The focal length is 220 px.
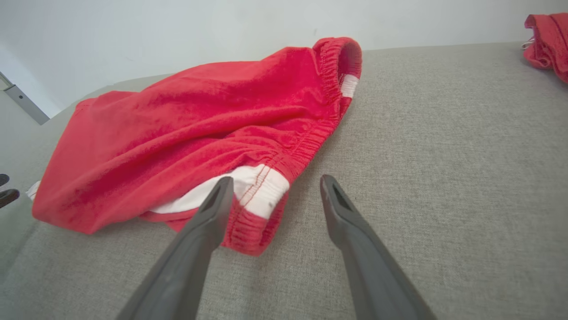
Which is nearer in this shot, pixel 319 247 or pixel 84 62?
pixel 319 247

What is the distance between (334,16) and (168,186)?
500 millimetres

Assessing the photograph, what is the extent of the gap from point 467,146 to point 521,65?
174 mm

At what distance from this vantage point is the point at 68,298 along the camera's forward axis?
5.95 inches

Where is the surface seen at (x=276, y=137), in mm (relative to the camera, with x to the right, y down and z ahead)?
(-6, -31, 168)

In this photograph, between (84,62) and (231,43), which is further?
(84,62)

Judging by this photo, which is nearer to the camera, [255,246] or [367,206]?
[255,246]

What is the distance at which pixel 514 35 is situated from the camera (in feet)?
1.29

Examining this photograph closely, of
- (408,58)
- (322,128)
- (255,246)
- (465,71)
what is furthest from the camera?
(408,58)

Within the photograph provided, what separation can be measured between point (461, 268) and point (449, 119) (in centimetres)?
12.8

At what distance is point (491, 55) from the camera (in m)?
0.25

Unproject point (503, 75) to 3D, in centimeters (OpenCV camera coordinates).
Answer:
(23.0, -10.7, 21.4)

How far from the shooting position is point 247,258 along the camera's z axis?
0.14 meters

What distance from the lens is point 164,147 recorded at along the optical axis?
0.547ft

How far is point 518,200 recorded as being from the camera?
0.13 metres

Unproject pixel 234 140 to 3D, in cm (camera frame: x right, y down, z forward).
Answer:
(-3.7, -2.8, 16.1)

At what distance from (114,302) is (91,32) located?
0.83 metres

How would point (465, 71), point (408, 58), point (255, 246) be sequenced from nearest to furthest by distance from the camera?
point (255, 246)
point (465, 71)
point (408, 58)

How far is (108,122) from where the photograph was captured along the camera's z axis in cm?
19.0

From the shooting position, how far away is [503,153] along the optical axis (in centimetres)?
15.1

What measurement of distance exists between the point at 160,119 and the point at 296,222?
13.4 cm

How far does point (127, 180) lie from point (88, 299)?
9.0 cm

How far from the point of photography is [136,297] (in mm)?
56
